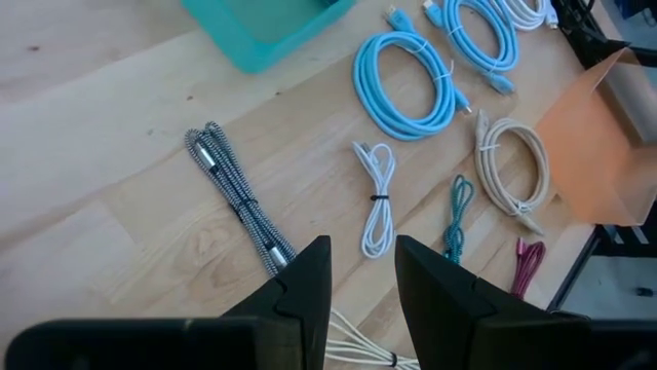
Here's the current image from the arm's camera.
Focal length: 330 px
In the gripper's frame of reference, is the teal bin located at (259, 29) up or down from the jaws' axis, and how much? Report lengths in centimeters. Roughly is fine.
Up 9 centimeters

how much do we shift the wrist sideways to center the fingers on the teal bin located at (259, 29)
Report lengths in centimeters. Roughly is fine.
Left 9 centimeters

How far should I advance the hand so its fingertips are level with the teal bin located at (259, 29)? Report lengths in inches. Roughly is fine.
11 inches

